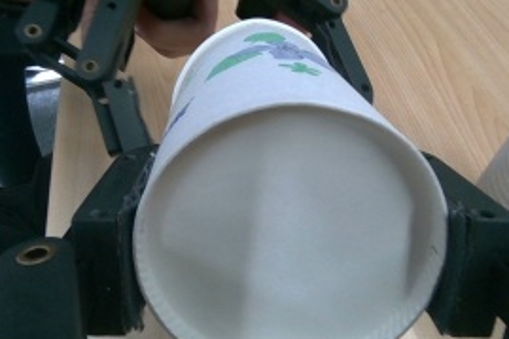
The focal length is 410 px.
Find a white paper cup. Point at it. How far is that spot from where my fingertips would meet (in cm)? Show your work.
Where the fingertips would meet: pixel (268, 175), depth ≈ 11.2 cm
White paper cup: pixel (290, 230), depth ≈ 7.7 cm
Forward = object depth - fingertip depth = 7.7 - 11.2 = -3.5 cm
Right of the fingertips ≈ 0.1 cm
Down from the fingertips ≈ 0.8 cm
Straight-line distance = √(forward² + right² + down²) = √((-3.5)² + 0.1² + 0.8²) = 3.6 cm
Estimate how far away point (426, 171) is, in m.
0.07
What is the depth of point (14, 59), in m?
0.40
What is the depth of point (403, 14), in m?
0.39
